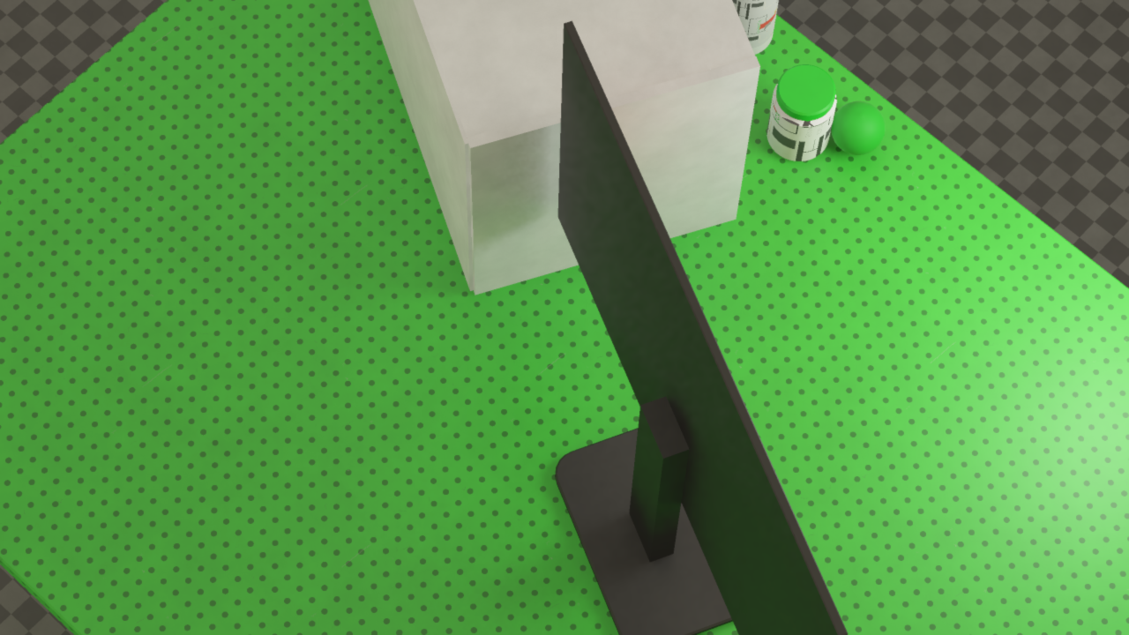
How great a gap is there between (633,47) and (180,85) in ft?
1.90

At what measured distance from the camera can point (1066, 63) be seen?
12.753 ft

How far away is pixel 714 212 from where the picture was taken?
2.81 meters

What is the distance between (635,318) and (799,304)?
1.217ft

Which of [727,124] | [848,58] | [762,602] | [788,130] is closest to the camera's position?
[762,602]

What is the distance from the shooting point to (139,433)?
2.73 meters

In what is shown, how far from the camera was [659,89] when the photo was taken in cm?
254.8

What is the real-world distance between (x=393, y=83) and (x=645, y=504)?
59.0 centimetres

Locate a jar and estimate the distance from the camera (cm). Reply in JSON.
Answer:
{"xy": [802, 113], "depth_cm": 278.5}

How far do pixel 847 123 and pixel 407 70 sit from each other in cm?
45.9

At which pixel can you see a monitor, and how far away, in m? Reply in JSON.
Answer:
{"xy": [676, 420], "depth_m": 2.450}

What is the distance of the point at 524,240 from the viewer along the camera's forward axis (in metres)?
2.73

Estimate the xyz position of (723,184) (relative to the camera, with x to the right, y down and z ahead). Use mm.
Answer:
(161, -134, 2762)

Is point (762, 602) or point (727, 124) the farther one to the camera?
point (727, 124)

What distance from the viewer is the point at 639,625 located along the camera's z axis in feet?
8.68

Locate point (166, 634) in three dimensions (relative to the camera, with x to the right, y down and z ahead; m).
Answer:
(-0.385, 0.307, 2.644)

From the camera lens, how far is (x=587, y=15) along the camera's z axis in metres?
2.58

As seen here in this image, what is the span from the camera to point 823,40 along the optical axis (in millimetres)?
3897

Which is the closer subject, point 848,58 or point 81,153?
point 81,153
